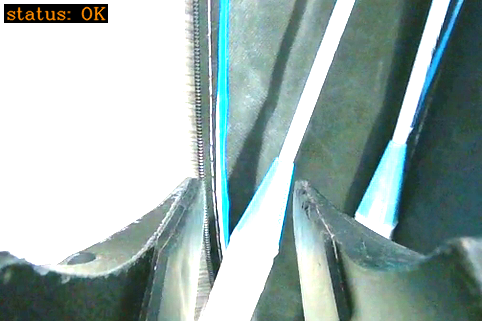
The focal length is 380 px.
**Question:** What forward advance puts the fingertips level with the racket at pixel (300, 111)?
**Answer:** ~4.7 cm

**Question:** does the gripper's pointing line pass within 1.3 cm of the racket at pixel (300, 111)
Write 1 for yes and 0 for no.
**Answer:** 0

